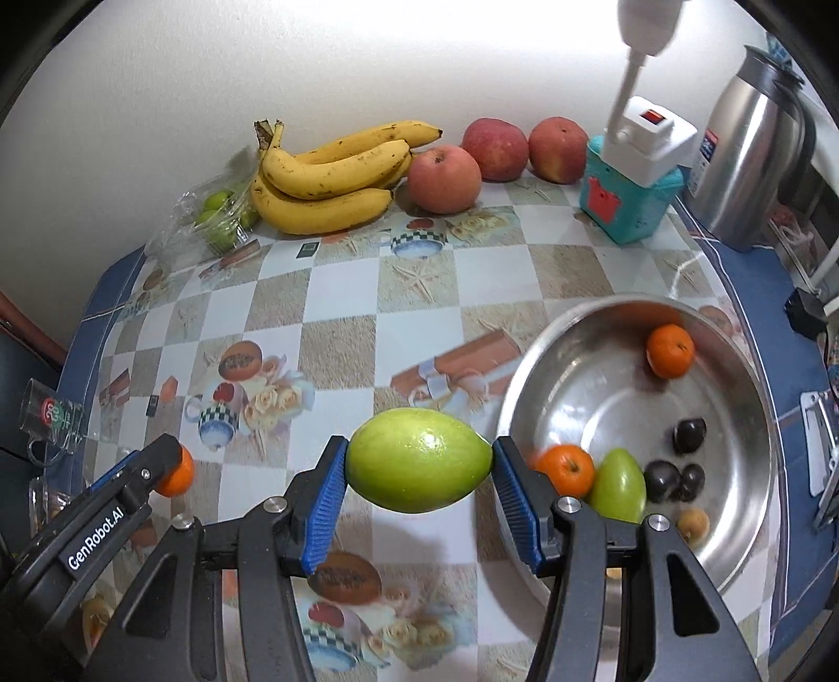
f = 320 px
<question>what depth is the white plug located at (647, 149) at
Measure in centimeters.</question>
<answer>Approx. 14.5 centimeters.</answer>
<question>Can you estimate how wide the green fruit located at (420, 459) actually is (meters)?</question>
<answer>Approx. 0.050 meters.</answer>
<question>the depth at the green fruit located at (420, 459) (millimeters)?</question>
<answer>Approx. 100 millimeters.</answer>
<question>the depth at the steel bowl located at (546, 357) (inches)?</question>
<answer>Approx. 7.5 inches.</answer>
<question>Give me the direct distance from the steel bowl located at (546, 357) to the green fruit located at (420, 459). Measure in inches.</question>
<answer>Approx. 4.9 inches.</answer>
